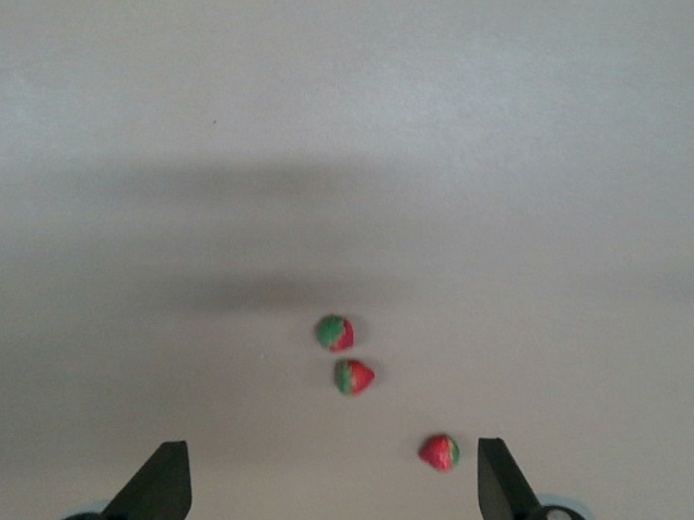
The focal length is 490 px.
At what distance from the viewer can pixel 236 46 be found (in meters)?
0.407

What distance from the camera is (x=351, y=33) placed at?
401 mm

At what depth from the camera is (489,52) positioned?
1.308 feet

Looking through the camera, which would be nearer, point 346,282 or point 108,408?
point 346,282

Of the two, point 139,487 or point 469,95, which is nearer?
point 139,487

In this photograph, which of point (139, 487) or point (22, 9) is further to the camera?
point (22, 9)

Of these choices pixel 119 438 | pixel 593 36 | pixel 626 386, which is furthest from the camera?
pixel 119 438

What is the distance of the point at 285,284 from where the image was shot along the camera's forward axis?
0.454 meters

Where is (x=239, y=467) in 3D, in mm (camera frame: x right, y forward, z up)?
(-110, 503, -214)

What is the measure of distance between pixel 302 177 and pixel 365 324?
14.7 centimetres

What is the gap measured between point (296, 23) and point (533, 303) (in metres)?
0.319

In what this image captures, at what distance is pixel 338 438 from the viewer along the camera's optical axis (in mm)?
490

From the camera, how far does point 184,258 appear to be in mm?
452

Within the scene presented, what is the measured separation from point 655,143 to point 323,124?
285 millimetres

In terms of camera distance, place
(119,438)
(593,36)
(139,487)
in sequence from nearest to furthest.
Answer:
1. (139,487)
2. (593,36)
3. (119,438)

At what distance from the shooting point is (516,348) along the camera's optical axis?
46.0 cm

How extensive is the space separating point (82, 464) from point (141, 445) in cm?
6.8

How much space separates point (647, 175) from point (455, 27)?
0.689 ft

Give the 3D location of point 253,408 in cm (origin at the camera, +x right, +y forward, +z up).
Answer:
(-9.2, 48.6, -14.7)

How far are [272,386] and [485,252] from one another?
0.789ft

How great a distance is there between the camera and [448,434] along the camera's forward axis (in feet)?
1.590

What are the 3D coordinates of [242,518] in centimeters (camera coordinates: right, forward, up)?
(-11.1, 51.7, -27.5)

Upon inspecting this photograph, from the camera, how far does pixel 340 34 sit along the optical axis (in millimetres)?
401
